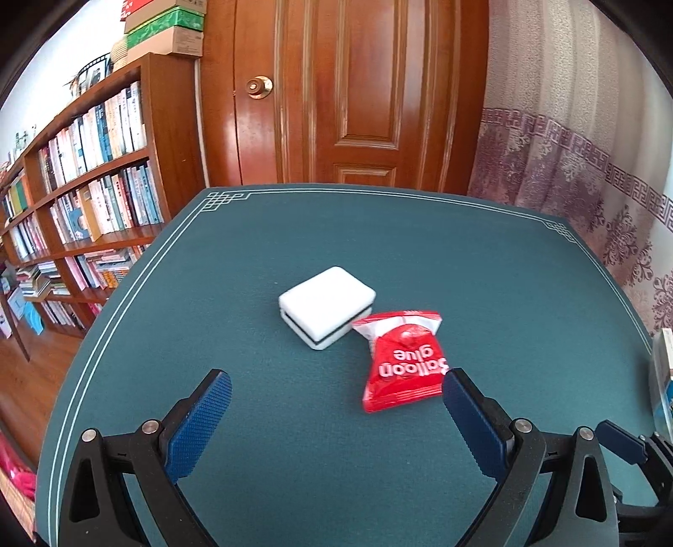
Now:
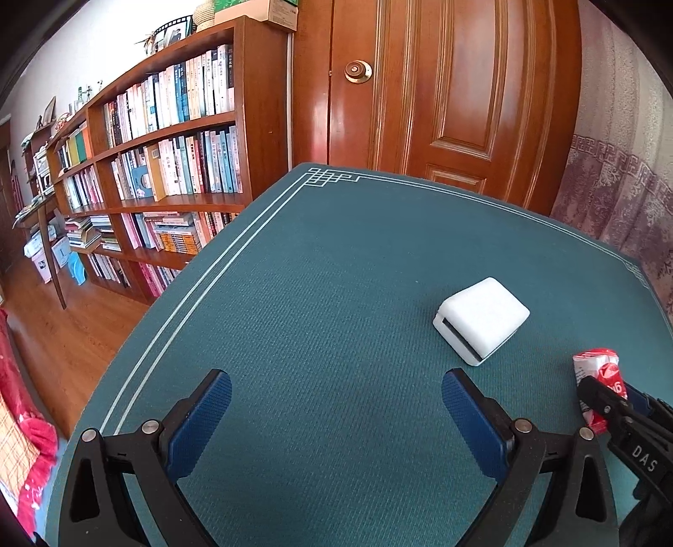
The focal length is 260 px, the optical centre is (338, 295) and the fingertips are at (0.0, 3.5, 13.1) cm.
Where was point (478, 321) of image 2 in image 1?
[309, 309]
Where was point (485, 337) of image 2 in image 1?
[317, 323]
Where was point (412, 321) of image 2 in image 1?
[265, 318]
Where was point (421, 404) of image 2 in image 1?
[265, 386]
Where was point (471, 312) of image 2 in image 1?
[304, 302]
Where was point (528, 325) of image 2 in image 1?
[381, 305]
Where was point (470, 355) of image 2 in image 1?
[309, 341]
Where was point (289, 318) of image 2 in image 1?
[172, 331]
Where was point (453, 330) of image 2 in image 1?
[292, 320]
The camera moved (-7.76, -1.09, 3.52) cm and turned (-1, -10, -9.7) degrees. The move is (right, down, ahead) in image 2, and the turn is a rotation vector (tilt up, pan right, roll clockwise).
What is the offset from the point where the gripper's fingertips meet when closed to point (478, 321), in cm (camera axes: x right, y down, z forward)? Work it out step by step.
Same point in image 1: (309, 309)
Lens distortion: too large to triangulate
Depth by eye ≈ 14.5 cm
Right of the camera ≈ 8.7 cm
Down from the camera ≈ 1.6 cm
From the fingertips = (right, down, depth) − fingertips = (8.7, 1.6, 14.5) − (0.0, 3.5, 13.1) = (8.7, -1.9, 1.4) cm
Between the fingers? no
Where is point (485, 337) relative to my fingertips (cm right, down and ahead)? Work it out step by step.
Same point in image 1: (317, 323)
Lens distortion: too large to triangulate
Depth by eye ≈ 13.9 cm
Right of the camera ≈ 9.0 cm
Down from the camera ≈ 2.6 cm
From the fingertips = (right, down, depth) − fingertips = (9.0, 2.6, 13.9) − (0.0, 3.5, 13.1) = (9.0, -0.9, 0.8) cm
Between the fingers? no
